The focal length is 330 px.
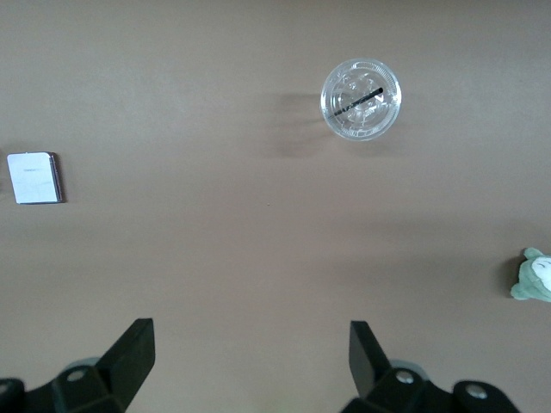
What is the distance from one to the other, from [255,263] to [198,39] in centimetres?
38.5

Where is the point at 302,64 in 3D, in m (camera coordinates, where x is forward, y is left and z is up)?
(0.533, -0.040, 0.229)

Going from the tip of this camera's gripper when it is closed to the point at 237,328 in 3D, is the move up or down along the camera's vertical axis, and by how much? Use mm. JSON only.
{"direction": "down", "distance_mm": 165}

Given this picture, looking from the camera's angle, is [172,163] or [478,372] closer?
[172,163]

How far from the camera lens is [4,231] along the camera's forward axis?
59.2cm

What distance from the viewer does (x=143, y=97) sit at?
546 millimetres

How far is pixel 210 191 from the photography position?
22.55 inches

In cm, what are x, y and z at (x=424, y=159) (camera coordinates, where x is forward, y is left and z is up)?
(55.7, -24.7, 8.1)

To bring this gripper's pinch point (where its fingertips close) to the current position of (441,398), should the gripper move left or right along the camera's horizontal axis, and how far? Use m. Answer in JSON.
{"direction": "right", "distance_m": 0.061}

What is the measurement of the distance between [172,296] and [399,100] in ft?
1.624

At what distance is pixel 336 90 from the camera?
0.408 metres

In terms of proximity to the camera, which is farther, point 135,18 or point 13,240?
point 13,240

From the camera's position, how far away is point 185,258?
1.955 ft

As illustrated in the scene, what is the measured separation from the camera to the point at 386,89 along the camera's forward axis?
1.335ft

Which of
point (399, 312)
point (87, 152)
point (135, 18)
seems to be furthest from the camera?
point (399, 312)

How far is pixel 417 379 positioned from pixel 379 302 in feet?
1.758

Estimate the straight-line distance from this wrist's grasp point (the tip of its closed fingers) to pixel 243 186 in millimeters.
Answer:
421

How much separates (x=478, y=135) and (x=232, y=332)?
553mm

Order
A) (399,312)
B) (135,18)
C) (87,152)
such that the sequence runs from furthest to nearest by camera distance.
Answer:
(399,312), (87,152), (135,18)

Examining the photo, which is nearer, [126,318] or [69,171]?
[69,171]

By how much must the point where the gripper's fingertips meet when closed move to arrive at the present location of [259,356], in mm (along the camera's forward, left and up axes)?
(467, 24, -223)

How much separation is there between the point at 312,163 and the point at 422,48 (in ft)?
0.820

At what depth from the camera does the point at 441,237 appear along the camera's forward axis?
582 mm

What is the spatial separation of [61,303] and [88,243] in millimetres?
132

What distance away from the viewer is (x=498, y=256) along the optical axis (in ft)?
1.923

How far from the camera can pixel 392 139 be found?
0.552 metres

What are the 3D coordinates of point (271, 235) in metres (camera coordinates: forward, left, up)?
(0.585, 0.011, -0.048)
